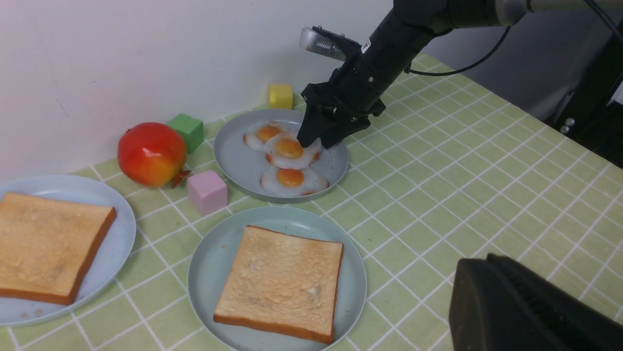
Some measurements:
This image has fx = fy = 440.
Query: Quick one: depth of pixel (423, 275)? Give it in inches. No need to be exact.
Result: ~21 in
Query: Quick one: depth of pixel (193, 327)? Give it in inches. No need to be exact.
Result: ~17 in
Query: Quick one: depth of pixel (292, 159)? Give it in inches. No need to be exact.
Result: ~25 in
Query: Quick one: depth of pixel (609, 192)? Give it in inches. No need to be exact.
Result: ~29 in
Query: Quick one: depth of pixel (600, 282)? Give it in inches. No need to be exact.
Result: ~22 in
